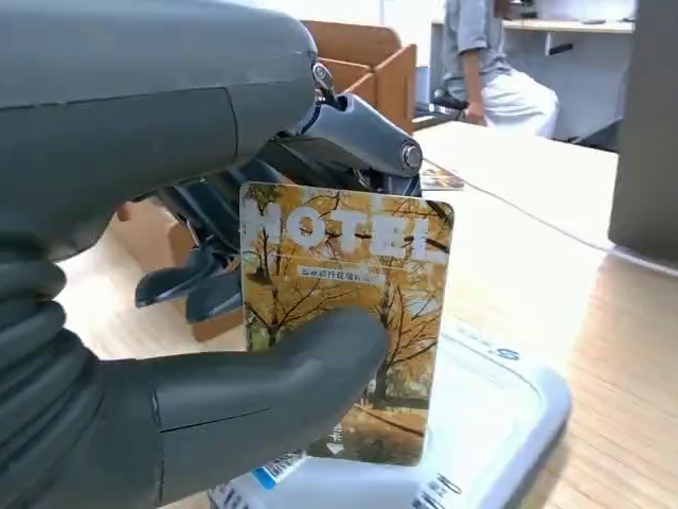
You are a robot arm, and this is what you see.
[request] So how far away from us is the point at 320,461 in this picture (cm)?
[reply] It's about 15.3 centimeters away.
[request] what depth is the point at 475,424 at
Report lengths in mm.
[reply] Depth: 160 millimeters.
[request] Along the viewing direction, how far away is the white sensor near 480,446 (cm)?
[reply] The white sensor near 480,446 sits about 15.2 centimeters away.
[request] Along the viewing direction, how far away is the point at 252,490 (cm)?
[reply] I'd estimate 14.8 centimeters.
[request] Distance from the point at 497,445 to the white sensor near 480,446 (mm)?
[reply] Estimated: 6 millimeters.
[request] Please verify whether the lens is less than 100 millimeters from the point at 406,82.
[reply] No.
